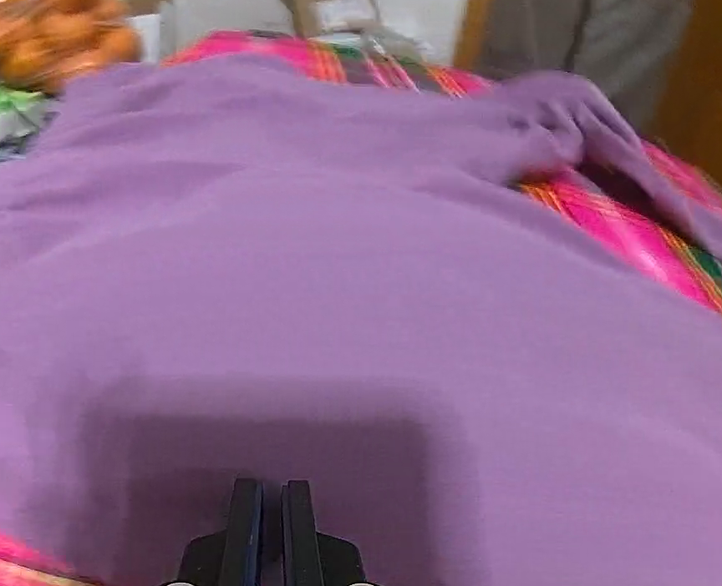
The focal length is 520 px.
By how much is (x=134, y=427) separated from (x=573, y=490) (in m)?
0.135

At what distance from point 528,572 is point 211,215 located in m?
0.171

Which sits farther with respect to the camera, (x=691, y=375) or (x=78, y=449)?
(x=691, y=375)

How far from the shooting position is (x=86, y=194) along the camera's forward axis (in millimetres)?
202

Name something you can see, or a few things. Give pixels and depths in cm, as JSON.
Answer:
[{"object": "purple garment", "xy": [281, 255], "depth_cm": 19.1}]

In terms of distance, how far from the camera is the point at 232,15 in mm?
1253

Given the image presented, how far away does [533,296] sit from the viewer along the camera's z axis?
0.211m

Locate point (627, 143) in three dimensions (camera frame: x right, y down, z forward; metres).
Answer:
(0.215, -0.124, 0.362)

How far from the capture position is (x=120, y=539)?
107 mm

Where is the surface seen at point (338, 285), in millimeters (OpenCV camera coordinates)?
(-8, -3, 187)

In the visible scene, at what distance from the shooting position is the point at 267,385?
0.148 metres

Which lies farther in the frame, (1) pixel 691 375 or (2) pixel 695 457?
(1) pixel 691 375

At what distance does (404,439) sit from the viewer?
146 millimetres

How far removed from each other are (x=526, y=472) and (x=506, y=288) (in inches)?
3.36

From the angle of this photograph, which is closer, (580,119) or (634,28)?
(580,119)

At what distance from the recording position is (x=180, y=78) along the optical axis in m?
0.322

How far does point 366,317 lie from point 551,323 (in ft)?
0.263

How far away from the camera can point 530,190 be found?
13.48 inches
